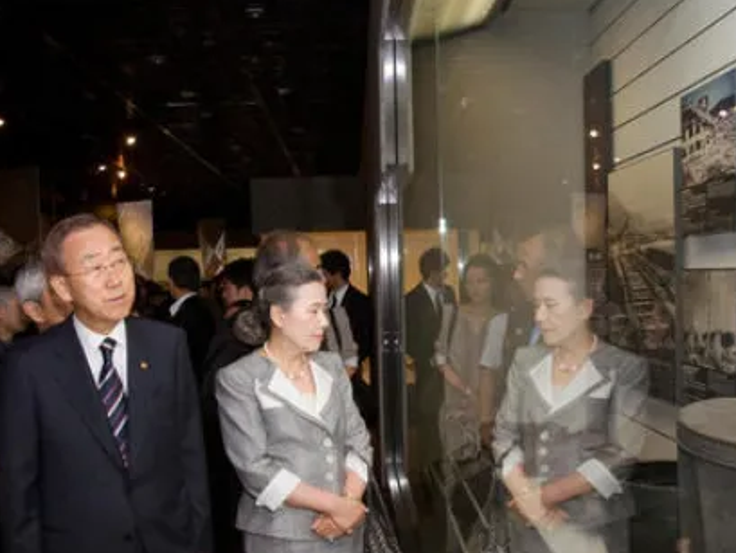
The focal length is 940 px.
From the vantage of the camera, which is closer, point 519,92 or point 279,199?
point 519,92

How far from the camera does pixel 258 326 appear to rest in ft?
10.3

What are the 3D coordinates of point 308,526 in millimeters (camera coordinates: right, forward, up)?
(-175, 2782, -747)

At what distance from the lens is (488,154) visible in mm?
1851

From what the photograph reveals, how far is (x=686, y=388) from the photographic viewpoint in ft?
4.03

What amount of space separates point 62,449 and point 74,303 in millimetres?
387

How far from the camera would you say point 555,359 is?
1.45 metres

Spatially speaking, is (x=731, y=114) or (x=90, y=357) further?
(x=90, y=357)

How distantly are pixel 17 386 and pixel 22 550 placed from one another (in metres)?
0.41

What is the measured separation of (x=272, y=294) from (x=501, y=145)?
1228 mm

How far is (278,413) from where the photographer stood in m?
2.75

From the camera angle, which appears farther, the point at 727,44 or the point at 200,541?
the point at 200,541

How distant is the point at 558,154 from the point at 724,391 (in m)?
0.42

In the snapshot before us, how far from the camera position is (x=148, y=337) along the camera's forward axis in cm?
258

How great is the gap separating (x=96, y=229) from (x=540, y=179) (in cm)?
145

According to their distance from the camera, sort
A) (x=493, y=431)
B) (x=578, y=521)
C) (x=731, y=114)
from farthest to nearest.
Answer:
(x=493, y=431), (x=578, y=521), (x=731, y=114)

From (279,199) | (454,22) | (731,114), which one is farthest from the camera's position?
(279,199)

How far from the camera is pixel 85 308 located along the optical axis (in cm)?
250

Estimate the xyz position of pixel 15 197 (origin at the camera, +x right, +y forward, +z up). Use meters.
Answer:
(-4.20, 11.57, 0.93)

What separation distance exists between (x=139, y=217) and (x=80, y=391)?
12.0 metres

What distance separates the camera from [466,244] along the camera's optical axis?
2.23m

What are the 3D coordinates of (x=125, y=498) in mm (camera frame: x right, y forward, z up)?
(-629, 2452, -577)

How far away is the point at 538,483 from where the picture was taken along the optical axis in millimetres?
1603
